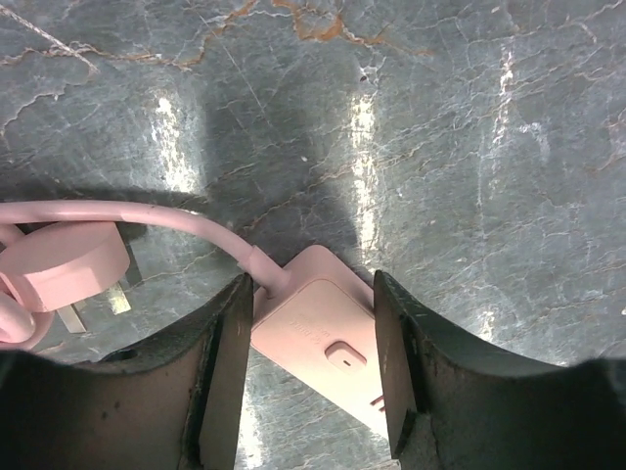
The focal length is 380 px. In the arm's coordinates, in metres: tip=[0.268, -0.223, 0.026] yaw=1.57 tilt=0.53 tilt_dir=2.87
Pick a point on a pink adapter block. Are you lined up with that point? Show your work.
Pink adapter block: pixel (314, 328)
Where the gripper would land: (314, 284)
Gap right in the picture ≈ -0.002 m
Gap up in the picture ≈ -0.012 m
Picture right, in the arm's axes = (cos(yaw), sin(yaw)) = (cos(1.57), sin(1.57)) = (0.001, 1.000)
Picture up, in the arm's axes = (-sin(yaw), cos(yaw)) = (-1.000, 0.001)
Move = gap right × picture right + gap up × picture up = -0.002 × (0.001, 1.000) + (-0.012) × (-1.000, 0.001) = (0.012, -0.002) m
Goal = tip + move = (0.268, -0.223) + (0.012, -0.002) = (0.280, -0.225) m
Distance to move = √(0.012² + (-0.002)²) = 0.012 m
Lined up (within 0.02 m)? 0.012 < 0.02, so yes
